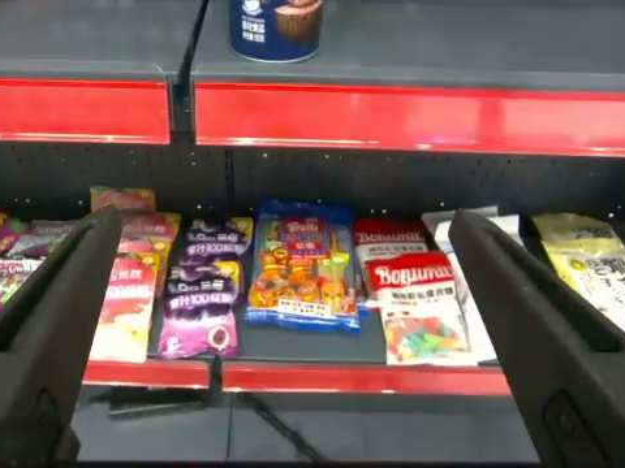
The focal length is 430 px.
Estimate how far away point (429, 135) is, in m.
0.280
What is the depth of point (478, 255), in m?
0.109
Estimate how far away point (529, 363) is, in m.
0.089
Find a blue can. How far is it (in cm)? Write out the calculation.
Location: (275, 25)
Opposite edges: (229, 31), (319, 31)
Span in the image = 319 − 229 = 90 px
True span ≈ 6.0 cm
Distance = focal length × true span ÷ span in the image = 430 × 6.0 ÷ 90 = 28.7 cm
